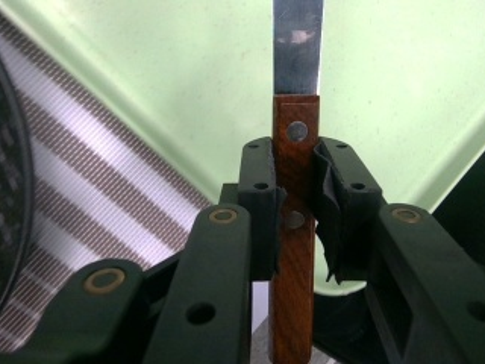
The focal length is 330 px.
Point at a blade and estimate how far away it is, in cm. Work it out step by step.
Position in the image: (305, 46)
Edge pixels: (275, 47), (320, 47)
Span in the image = 320 - 275 = 45 px
Real span: about 1.3 cm
Distance from the camera = focal length * real span / span in the image = 330 * 1.3 / 45 = 9.5 cm
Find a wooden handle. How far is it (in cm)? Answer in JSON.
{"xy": [294, 106], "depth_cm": 8.9}
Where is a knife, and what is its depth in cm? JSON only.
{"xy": [294, 231], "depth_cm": 9.9}
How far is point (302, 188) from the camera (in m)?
0.097
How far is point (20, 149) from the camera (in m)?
0.116
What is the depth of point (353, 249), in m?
0.081
